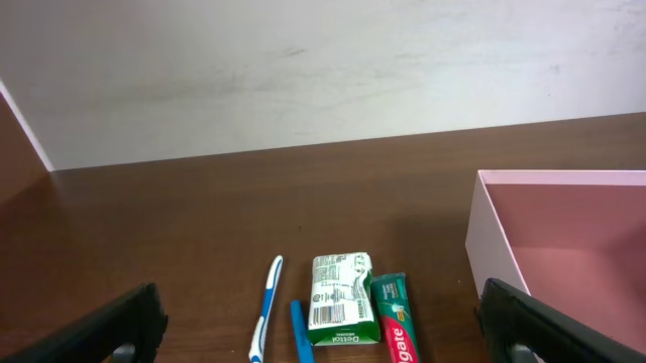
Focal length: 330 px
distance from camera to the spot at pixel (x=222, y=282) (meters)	0.339
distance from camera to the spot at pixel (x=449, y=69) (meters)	0.561
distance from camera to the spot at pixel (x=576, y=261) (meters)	0.315
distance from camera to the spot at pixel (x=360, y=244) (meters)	0.369
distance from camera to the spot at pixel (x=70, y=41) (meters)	0.527
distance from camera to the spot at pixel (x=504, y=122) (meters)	0.611
